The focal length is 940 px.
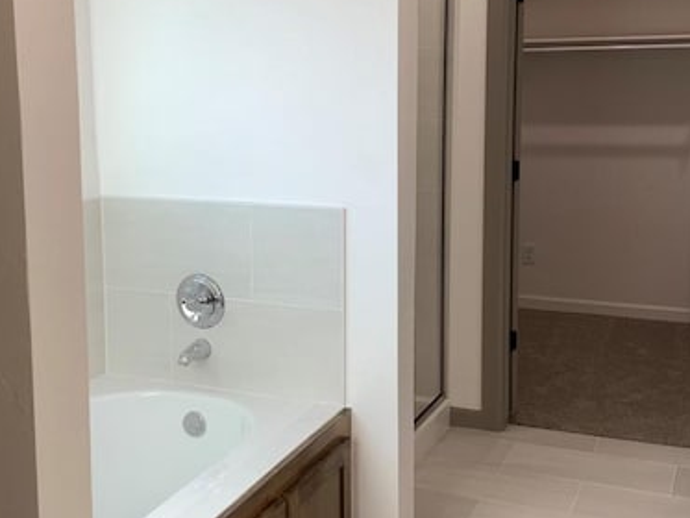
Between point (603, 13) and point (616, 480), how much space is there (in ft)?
10.1

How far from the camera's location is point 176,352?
3.06 metres

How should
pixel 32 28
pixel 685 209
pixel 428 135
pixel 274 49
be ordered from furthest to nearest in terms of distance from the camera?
pixel 685 209 → pixel 428 135 → pixel 274 49 → pixel 32 28

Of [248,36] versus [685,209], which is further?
[685,209]

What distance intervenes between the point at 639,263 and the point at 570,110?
1.05 metres

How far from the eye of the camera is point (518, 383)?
4784 mm

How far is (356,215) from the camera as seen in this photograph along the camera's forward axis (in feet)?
9.07

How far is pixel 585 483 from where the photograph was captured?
3.68 metres

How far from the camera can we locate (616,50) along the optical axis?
5742mm

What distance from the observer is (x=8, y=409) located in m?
1.31

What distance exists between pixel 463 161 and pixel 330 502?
1.77 metres

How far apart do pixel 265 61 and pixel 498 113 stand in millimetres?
1467

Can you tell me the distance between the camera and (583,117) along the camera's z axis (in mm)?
5976

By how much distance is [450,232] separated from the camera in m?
4.08

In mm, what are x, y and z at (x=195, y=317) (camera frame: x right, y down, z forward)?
(-481, 186, 2989)

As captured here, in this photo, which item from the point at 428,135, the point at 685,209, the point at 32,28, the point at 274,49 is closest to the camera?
the point at 32,28

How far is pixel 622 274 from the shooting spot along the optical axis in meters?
6.06

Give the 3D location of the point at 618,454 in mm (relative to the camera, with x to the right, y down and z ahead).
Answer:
(1120, 798, 3979)

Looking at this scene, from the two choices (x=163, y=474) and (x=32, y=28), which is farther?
(x=163, y=474)

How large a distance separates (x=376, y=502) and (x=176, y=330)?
2.73 ft

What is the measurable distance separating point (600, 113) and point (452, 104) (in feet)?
7.46

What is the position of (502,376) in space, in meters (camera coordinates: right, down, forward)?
(0.68, 0.51, 4.17)
